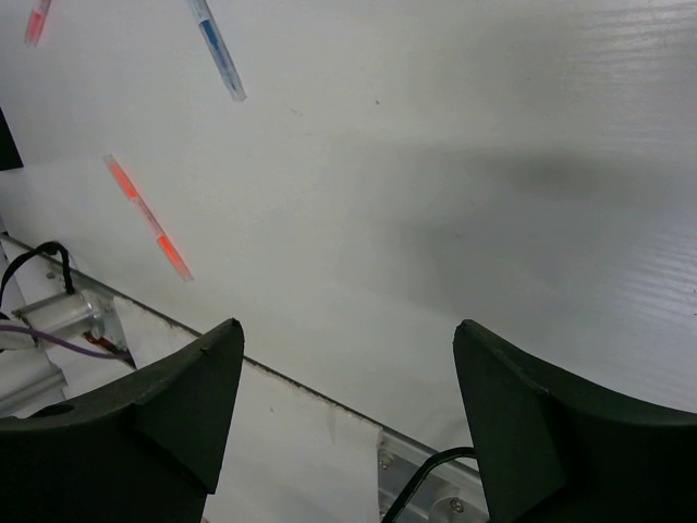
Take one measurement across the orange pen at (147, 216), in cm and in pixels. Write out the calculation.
Actual span ≈ 15.1 cm
Edge pixels: (107, 156), (189, 279)
Span in the image = √((189 - 107)² + (279 - 156)²) = 148 px
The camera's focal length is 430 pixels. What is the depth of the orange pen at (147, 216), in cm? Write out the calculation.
Depth = focal length · actual span / span in the image = 430 · 15.1 / 148 = 43.9 cm
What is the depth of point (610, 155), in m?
0.179
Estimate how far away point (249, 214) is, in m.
0.334
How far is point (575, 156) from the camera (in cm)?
18.7
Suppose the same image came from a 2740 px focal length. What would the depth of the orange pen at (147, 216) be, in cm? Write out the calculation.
Depth = focal length · actual span / span in the image = 2740 · 15.1 / 148 = 279.6 cm
